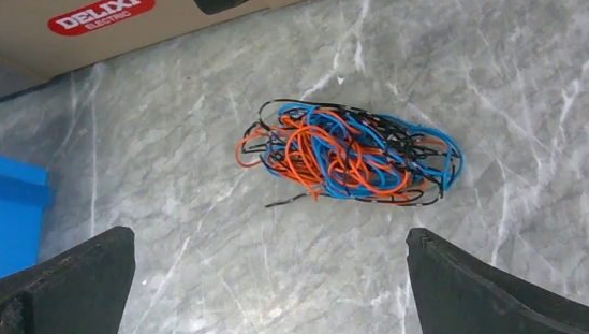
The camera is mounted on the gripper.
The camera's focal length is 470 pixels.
Hey, which is nearer the camera, point (471, 260) or point (212, 321)? Tell me briefly.
Answer:
Between point (471, 260) and point (212, 321), the one closer to the camera is point (471, 260).
What's the distance between point (371, 114) and point (302, 4)? Tell me briefly.
Answer:
The segment joining point (371, 114) and point (302, 4) has a length of 111mm.
Relative to the camera, is point (24, 48) farther off than point (371, 114)?
Answer:
Yes
i need the depth for point (302, 4)
Tell me briefly.
Answer:
Point (302, 4) lies at roughly 342mm from the camera.
